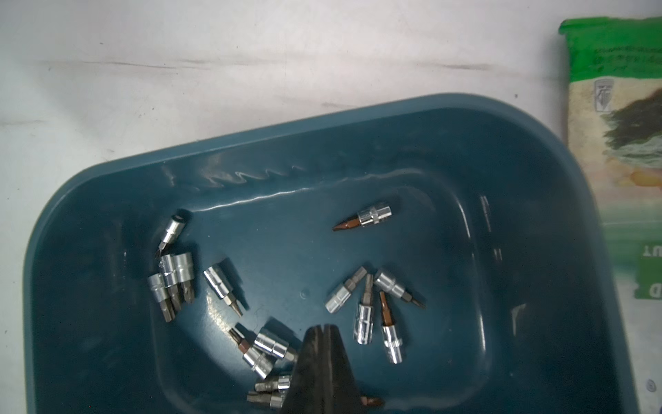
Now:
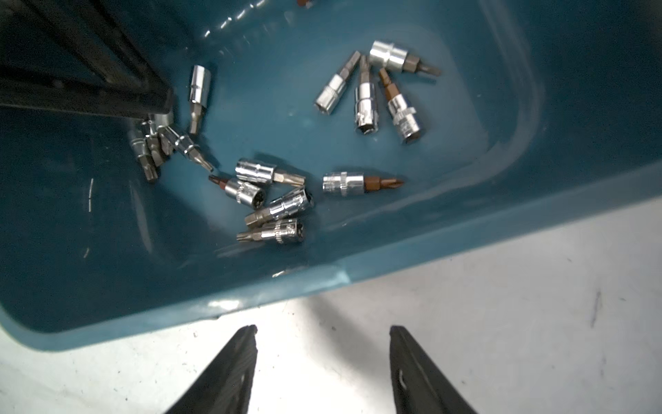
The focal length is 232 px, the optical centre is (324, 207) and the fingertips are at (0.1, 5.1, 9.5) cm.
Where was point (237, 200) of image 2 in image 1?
[252, 369]
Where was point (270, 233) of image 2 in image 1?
[276, 403]
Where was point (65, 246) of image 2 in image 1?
out of view
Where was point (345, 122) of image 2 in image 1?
[345, 324]
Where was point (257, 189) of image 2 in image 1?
[270, 367]
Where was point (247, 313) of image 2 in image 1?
out of view
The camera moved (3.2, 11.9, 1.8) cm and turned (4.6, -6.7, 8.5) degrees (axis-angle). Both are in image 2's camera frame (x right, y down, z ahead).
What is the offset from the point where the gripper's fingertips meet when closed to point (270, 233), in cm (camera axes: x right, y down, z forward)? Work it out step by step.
In image 1: (276, 403)
Lens distortion: small
With the camera's turn undone = (276, 403) rotated by (-4.6, 6.7, -8.5) degrees = (334, 438)
Shift in y = 438 - 233 = 205 px
Pixels from centre = 438 - 207 = 231 px
Depth = (focal length × move down - pixels from centre × move ahead) / shift = (232 × 11.9 - 231 × 1.8) / 205 = (2760.8 - 415.8) / 205 = 2345 / 205 = 11.4 cm
Right of the camera = (x - centre x) × depth / focal length = (270 - 324) × 11.4 / 232 = -2.7 cm
Down from the camera = (y - centre y) × depth / focal length = (233 - 207) × 11.4 / 232 = 1.3 cm
From the fingertips = (right, down, depth) - fingertips = (-2.7, 1.3, 11.4) - (0.1, 5.1, 9.5) = (-2.8, -3.8, 1.9) cm
Between the fingers? no
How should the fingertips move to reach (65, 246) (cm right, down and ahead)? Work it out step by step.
In image 1: out of view, so can't triangulate
Depth by eye ≈ 11.0 cm
Right of the camera = (x - centre x) × depth / focal length = (65 - 324) × 11.0 / 232 = -12.3 cm
Down from the camera = (y - centre y) × depth / focal length = (246 - 207) × 11.0 / 232 = 1.8 cm
From the fingertips = (right, down, depth) - fingertips = (-12.3, 1.8, 11.0) - (0.1, 5.1, 9.5) = (-12.4, -3.3, 1.5) cm
Between the fingers? no
